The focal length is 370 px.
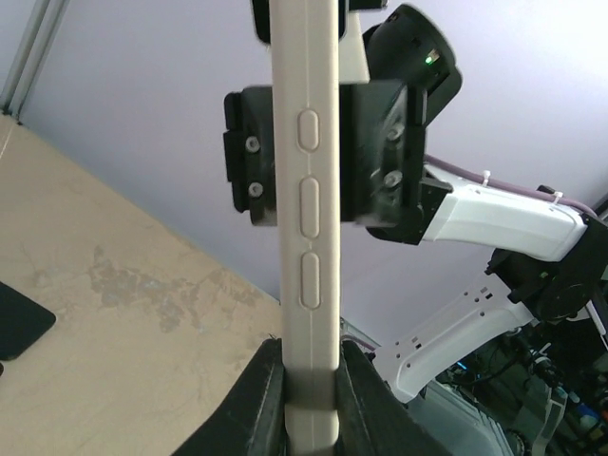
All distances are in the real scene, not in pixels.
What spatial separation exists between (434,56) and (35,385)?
17.91 inches

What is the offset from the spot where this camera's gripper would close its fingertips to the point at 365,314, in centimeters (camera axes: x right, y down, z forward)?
(13.6, 16.2, 75.3)

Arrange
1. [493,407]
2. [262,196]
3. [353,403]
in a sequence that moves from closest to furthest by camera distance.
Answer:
[353,403]
[262,196]
[493,407]

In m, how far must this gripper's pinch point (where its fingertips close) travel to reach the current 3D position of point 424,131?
0.141

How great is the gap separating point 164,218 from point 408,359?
55.4 centimetres

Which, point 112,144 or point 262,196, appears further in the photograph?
point 112,144

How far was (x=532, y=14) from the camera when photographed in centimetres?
59.4

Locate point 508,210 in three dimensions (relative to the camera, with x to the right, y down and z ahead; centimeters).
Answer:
(18.4, -1.7, 33.4)

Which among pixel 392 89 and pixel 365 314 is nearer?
pixel 392 89

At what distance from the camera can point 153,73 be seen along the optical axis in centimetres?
67.4

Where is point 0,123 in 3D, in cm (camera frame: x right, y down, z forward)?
(-52.3, -18.2, 63.0)

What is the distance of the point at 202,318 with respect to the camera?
576 millimetres

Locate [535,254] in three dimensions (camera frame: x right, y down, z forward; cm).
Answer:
(23.2, 2.5, 37.1)

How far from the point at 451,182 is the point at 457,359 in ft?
0.816

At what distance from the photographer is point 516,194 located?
350mm

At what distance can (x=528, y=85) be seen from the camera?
632mm

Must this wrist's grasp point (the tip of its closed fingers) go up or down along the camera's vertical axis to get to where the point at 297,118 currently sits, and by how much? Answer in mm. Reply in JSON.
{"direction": "up", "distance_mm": 54}

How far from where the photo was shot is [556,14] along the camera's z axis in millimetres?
591

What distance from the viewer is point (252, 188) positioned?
0.192 metres

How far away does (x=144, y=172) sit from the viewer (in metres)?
0.740

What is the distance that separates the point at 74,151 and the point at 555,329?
1.732 meters

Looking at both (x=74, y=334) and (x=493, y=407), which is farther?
(x=493, y=407)

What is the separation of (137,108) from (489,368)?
2957mm

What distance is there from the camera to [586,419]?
10.241 feet

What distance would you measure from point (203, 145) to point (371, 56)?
52.9 cm

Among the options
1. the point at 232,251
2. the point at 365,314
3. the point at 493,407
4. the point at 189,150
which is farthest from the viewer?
the point at 493,407

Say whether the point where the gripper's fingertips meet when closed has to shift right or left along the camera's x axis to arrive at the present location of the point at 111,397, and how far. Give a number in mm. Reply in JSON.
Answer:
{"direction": "left", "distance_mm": 211}
